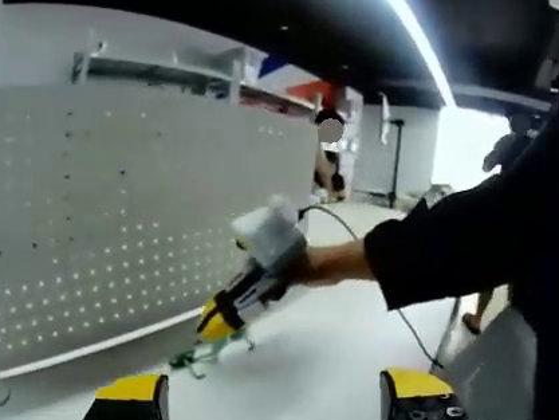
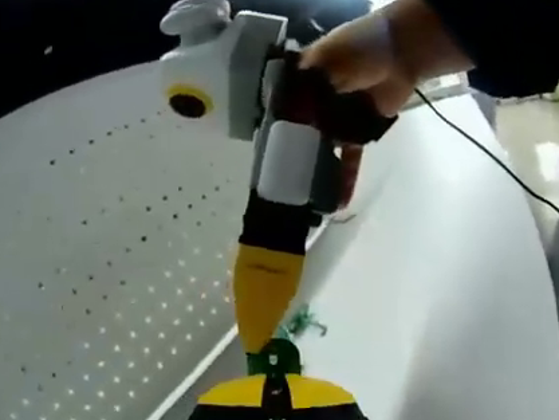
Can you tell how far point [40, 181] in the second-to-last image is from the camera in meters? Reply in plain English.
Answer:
Roughly 0.24m from the viewpoint.
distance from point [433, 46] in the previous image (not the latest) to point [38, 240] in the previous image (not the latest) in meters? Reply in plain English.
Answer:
Looks like 4.22m.
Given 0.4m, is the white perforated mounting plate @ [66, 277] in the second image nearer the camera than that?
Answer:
yes
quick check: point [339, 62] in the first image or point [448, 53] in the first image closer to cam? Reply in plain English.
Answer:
Point [448, 53] in the first image, by the look of it.
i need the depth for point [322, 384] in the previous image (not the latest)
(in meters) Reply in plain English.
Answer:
About 0.33m from the camera.
